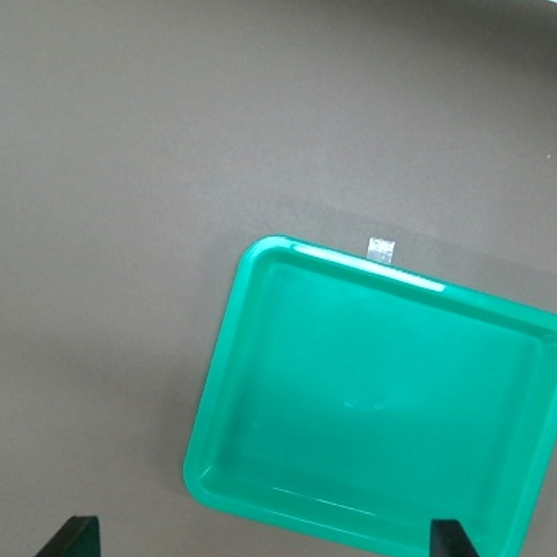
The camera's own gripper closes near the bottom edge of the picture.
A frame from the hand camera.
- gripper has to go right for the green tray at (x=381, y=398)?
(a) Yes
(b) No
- a
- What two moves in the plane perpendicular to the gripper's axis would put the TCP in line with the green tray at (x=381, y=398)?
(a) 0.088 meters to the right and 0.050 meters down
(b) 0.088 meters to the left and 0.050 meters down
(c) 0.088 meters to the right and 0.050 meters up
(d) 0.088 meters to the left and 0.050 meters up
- a
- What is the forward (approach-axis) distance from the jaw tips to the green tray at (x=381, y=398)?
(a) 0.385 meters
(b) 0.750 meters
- a
